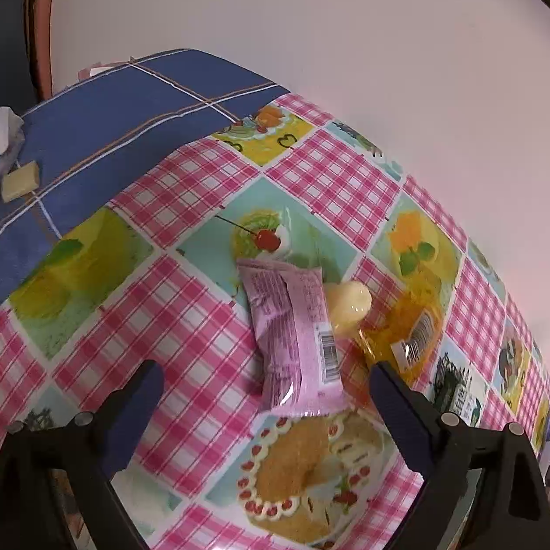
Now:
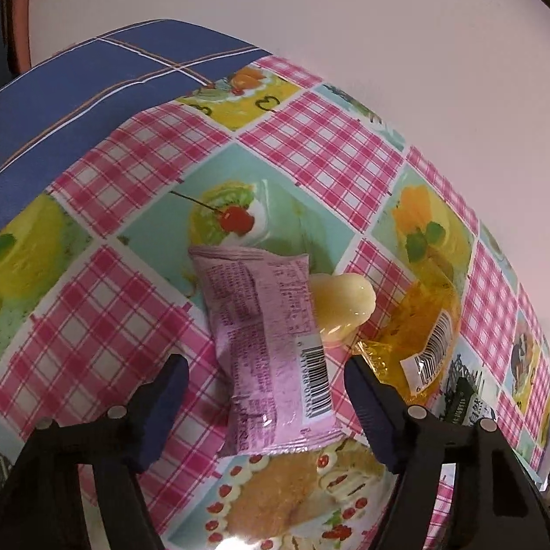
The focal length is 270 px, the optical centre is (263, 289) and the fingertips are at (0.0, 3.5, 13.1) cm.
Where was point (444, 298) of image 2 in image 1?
[426, 301]
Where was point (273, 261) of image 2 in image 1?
[298, 271]
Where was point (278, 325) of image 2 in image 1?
[303, 315]
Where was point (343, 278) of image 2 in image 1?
[347, 286]
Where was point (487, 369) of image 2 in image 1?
[474, 367]
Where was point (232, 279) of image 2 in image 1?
[270, 282]
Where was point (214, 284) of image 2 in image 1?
[257, 286]
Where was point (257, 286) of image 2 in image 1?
[288, 287]
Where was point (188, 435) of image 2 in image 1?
[230, 402]
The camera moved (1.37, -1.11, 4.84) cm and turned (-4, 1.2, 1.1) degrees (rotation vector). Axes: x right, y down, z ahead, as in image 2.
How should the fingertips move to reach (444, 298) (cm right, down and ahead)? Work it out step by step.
In image 1: (426, 301)
Lens distortion: significant, but it mostly cancels in the depth
With the camera's turn undone = (426, 301) rotated by (4, -1.2, -1.1) degrees = (418, 279)
Parallax in x = 418 - 444 = -26 px
Pixels from centre = 418 - 263 = 155 px
Depth = (focal length * move right - pixels from centre * move ahead) / parallax = (270 * 1.37 - 155 * 4.84) / (-26) = (369.9 - 750.2) / (-26) = -380.3 / (-26) = 14.6 cm
Right of the camera ≈ 11.6 cm
Down from the camera ≈ 0.6 cm
Offset = (right, down, depth) - fingertips = (11.6, 0.6, 14.6) - (0.0, 3.5, 13.1) = (11.6, -2.9, 1.5) cm
Would closing now pinch that exact spot? no
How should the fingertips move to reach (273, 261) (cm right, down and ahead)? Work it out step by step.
In image 1: (298, 271)
Lens distortion: small
With the camera's turn undone = (298, 271) rotated by (4, -1.2, -1.1) degrees = (292, 251)
Parallax in x = 292 - 273 = 19 px
Pixels from centre = 292 - 263 = 29 px
Depth = (focal length * move right - pixels from centre * move ahead) / parallax = (270 * 1.37 - 29 * 4.84) / 19 = (369.9 - 140.36) / 19 = 229.54 / 19 = 12.1 cm
Right of the camera = (x - centre x) * depth / focal length = (273 - 263) * 12.1 / 270 = 0.4 cm
Down from the camera = (y - centre y) * depth / focal length = (261 - 289) * 12.1 / 270 = -1.3 cm
Offset = (right, down, depth) - fingertips = (0.4, -1.3, 12.1) - (0.0, 3.5, 13.1) = (0.4, -4.8, -1.0) cm
Would closing now pinch that exact spot? no
